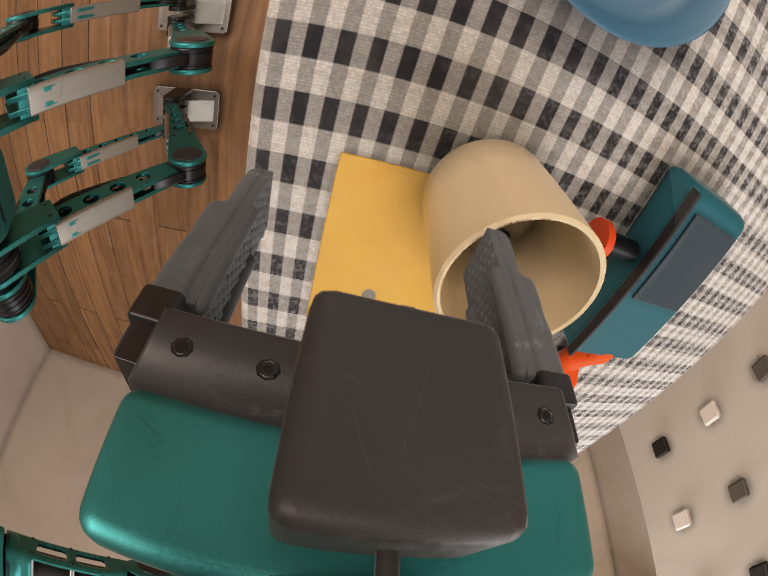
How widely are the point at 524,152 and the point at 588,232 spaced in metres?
0.092

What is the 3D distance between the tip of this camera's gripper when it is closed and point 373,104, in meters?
0.133

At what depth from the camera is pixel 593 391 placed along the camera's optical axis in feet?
1.714

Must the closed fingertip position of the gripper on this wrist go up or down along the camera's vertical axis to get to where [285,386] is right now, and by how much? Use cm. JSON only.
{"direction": "down", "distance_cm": 4.5}

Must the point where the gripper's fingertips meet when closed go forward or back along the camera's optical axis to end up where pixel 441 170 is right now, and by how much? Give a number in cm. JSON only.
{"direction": "forward", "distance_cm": 10.0}

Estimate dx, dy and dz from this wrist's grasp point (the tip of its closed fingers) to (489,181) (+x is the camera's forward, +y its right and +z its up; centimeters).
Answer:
(5.2, 6.6, 3.6)

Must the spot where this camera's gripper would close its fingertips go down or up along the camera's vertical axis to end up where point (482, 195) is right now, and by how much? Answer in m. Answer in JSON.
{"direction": "up", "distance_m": 0.025}

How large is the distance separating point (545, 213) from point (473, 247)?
14.6 centimetres

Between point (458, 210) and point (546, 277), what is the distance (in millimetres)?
106

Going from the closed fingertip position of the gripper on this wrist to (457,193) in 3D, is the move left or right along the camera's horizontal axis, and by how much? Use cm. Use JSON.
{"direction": "right", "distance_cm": 4.8}

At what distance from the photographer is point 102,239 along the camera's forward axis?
1.180m

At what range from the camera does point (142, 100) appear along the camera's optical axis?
0.838 m

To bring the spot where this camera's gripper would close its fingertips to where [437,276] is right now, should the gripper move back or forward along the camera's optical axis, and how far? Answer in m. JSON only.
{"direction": "forward", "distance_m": 0.049}

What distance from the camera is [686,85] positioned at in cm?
20.4

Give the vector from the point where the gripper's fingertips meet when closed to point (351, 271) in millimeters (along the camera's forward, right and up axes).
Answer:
(188, -26, -11)

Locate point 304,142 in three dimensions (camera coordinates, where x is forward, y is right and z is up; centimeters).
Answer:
(26.0, -5.9, 10.8)

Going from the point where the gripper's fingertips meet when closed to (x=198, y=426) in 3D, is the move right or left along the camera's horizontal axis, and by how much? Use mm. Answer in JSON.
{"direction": "left", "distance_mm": 27}

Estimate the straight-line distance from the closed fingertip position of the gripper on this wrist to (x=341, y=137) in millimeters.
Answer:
135

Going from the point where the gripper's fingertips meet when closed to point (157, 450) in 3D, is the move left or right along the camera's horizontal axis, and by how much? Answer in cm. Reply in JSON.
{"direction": "left", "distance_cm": 3.3}

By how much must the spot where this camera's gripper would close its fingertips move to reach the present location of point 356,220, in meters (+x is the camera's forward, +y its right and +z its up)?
(0.149, -0.019, 0.029)
